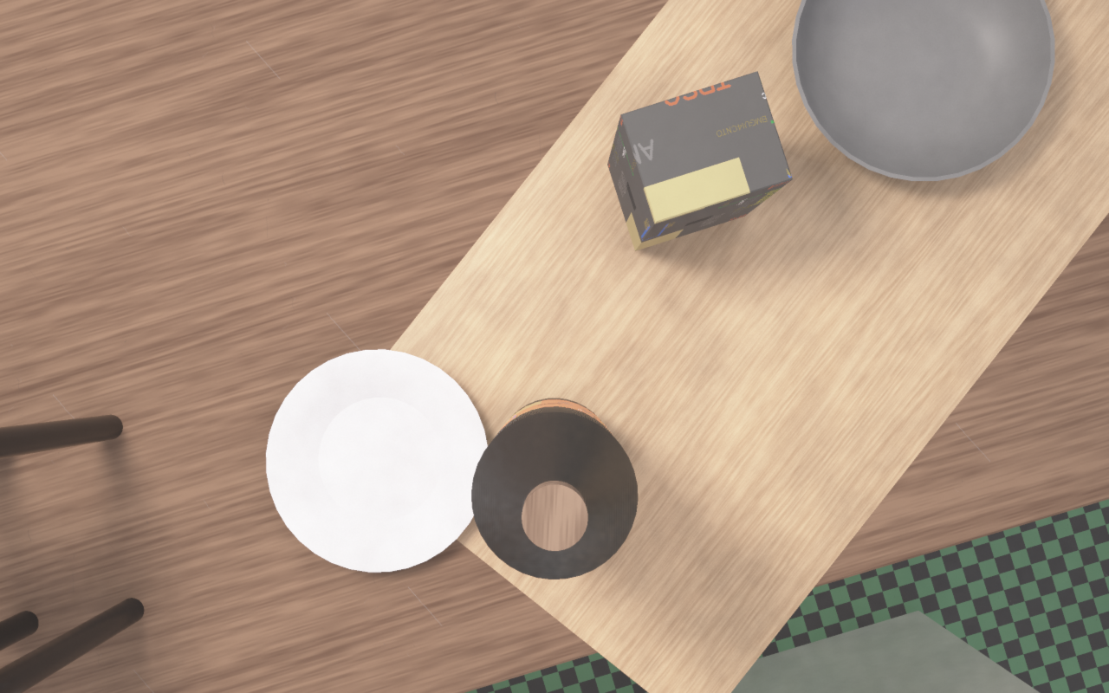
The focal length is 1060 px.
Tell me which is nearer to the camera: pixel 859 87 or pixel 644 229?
pixel 644 229

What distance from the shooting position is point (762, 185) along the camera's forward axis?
0.631 metres

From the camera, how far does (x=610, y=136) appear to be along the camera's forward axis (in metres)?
0.792

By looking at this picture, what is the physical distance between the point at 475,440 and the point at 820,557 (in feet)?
0.892

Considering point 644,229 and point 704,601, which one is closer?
point 644,229

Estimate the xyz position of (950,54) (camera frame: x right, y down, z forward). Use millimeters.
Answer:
(296, -219, 789)

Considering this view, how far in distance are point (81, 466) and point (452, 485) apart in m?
0.278

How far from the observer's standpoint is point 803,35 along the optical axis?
764 millimetres

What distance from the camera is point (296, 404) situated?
2.540 feet

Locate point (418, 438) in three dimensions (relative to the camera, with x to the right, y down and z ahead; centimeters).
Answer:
(-10.1, 6.9, 78.5)

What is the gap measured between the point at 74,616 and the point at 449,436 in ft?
1.019

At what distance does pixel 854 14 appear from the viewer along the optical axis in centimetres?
78.8

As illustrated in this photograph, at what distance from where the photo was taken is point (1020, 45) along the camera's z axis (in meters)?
0.771

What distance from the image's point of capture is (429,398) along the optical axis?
779mm

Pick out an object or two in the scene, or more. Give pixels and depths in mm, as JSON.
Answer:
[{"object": "box", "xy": [697, 160], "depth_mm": 631}, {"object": "bottle", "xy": [554, 491], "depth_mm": 478}]

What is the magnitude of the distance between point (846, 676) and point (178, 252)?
1.145 m

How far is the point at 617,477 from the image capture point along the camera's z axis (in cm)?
53.7
